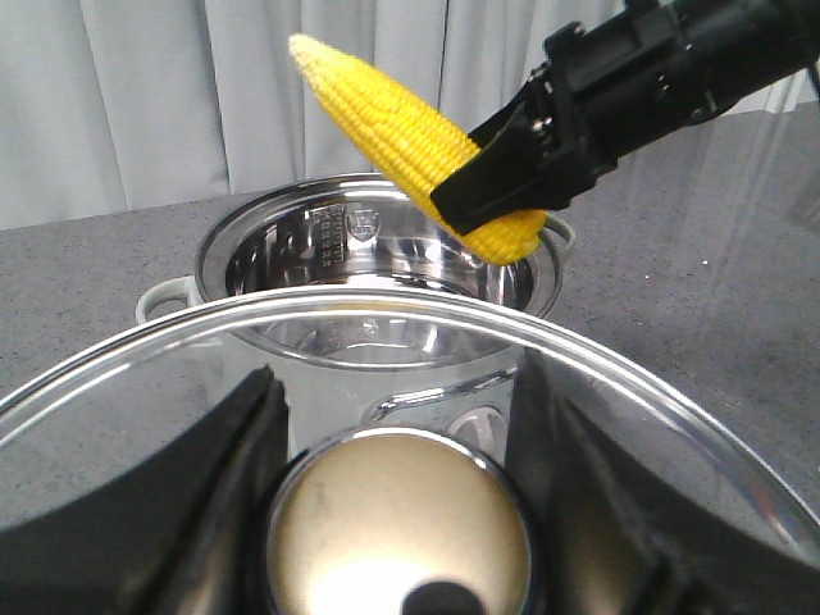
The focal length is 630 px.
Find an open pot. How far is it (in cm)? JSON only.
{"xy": [322, 250], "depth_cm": 50.4}
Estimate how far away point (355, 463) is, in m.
0.097
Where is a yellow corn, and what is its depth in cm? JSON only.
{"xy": [397, 133], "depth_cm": 34.4}
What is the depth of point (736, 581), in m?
0.063
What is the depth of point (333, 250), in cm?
51.0
